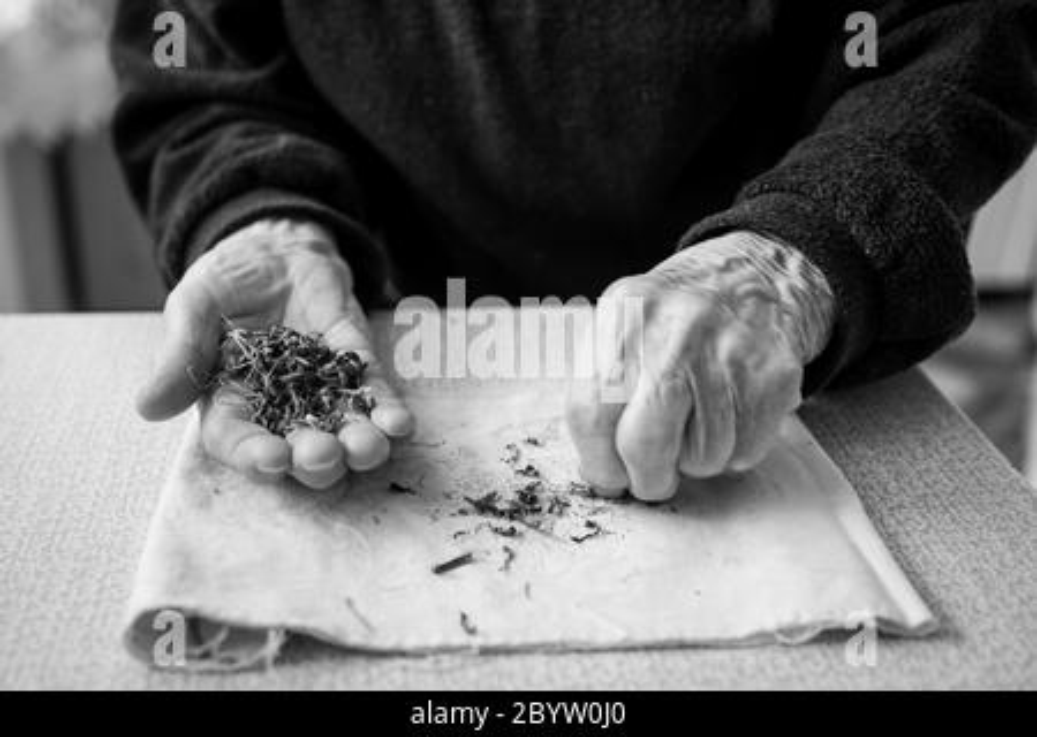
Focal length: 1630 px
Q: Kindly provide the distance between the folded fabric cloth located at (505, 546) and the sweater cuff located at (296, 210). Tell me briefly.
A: roughly 0.254 metres
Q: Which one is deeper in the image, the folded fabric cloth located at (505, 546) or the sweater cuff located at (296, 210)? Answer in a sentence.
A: The sweater cuff, it's more distant.
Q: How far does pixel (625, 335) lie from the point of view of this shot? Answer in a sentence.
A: I'd estimate 0.706 metres.
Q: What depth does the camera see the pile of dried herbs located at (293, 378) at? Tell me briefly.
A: Somewhere near 0.736 metres.
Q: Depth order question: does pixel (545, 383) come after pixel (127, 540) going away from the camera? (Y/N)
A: Y
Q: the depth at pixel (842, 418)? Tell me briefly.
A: Maybe 0.799 metres.
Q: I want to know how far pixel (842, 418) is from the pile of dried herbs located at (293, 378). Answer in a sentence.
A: It comes to 0.268 metres.
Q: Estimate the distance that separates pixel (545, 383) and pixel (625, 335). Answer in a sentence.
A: The distance is about 0.105 metres.
